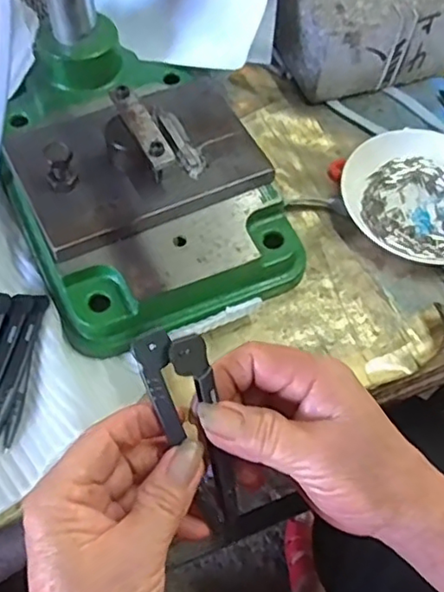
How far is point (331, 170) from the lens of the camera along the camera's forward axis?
1.529 feet

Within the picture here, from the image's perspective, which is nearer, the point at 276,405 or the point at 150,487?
the point at 150,487

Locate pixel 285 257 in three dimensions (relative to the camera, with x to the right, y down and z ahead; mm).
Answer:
(41, -24, 398)

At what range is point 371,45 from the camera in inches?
18.70

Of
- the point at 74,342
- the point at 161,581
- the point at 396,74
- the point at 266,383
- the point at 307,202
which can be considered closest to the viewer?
the point at 161,581

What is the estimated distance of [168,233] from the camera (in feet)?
1.248

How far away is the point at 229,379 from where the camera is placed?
10.51 inches

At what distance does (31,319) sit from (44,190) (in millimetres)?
79

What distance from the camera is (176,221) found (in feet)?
1.259

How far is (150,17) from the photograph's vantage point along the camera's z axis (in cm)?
49.3

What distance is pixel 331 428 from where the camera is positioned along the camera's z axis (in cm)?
24.8

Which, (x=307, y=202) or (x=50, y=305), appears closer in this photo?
(x=50, y=305)

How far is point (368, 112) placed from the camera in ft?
1.658

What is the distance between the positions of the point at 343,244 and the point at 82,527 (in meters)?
0.274

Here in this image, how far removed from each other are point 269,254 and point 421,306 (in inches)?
4.20

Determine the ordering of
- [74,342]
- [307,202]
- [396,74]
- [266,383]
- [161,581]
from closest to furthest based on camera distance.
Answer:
1. [161,581]
2. [266,383]
3. [74,342]
4. [307,202]
5. [396,74]

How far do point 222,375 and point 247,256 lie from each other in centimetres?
12.7

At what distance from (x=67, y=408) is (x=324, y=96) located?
32.1cm

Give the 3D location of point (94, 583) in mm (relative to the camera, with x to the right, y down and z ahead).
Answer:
(-47, 107, 215)

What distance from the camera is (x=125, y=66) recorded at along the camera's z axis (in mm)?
473

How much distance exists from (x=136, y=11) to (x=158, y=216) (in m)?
0.208

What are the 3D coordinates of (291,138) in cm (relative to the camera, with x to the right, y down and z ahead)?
(5.4, -12.0, 48.3)

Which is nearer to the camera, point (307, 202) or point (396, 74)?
point (307, 202)
